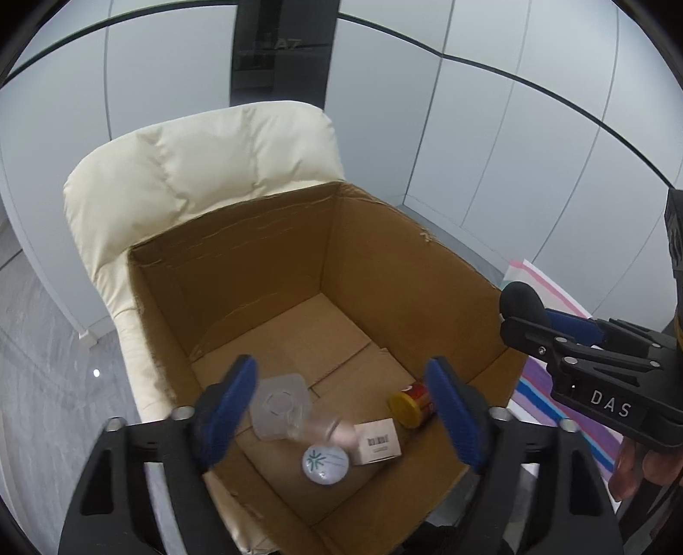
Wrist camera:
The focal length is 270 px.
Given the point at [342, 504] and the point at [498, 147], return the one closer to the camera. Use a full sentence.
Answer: Looking at the point at [342, 504] and the point at [498, 147], the camera sits closer to the point at [342, 504].
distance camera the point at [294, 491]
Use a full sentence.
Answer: From where the picture was taken, the point at [294, 491] is about 234 mm away.
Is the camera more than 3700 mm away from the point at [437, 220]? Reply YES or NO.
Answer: NO
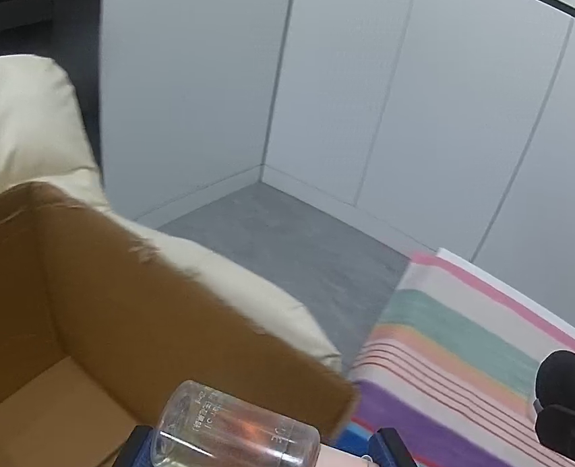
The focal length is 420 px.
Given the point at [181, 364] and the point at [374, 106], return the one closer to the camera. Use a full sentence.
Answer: Looking at the point at [181, 364] and the point at [374, 106], the camera sits closer to the point at [181, 364].
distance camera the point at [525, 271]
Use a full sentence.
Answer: From where the picture was taken, the point at [525, 271] is about 1201 mm away.
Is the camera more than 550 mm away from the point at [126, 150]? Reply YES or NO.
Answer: YES
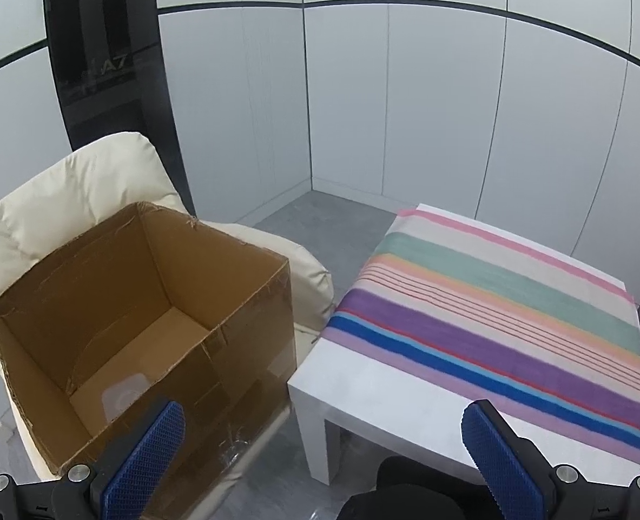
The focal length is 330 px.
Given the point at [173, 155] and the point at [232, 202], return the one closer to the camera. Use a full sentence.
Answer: Looking at the point at [173, 155] and the point at [232, 202], the camera sits closer to the point at [173, 155].
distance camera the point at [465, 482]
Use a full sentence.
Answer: From where the picture was taken, the point at [465, 482] is about 317 mm away.
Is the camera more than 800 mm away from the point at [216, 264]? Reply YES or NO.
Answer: NO
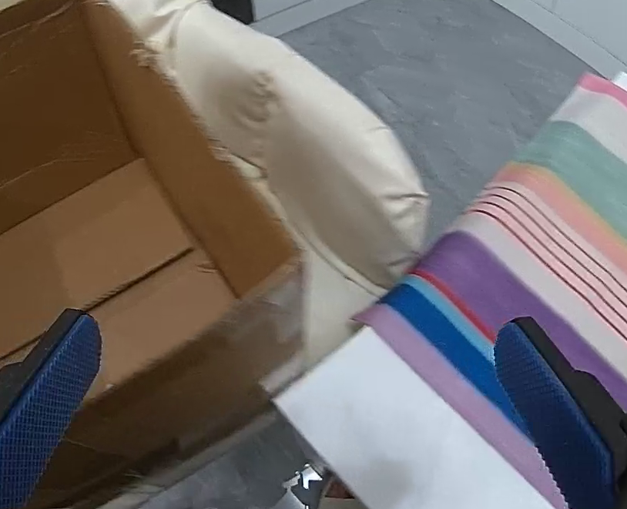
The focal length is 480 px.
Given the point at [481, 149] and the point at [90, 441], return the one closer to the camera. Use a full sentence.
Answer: Looking at the point at [481, 149] and the point at [90, 441], the camera sits closer to the point at [90, 441].
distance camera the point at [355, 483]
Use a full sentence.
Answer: From where the picture was taken, the point at [355, 483] is about 282 mm away.
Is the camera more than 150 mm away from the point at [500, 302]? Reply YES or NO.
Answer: YES
